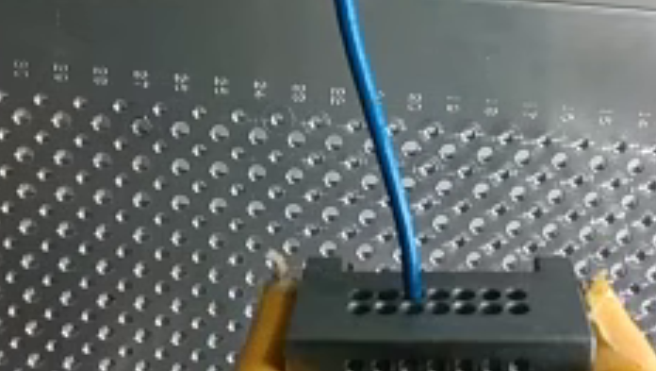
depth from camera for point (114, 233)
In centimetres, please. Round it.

47 centimetres

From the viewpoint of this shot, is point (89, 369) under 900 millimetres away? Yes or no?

yes

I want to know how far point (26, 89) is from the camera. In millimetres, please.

455 millimetres

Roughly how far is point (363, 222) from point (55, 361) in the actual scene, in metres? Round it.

0.19 metres

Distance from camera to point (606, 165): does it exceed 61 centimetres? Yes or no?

no

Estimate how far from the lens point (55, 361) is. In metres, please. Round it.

0.50 metres

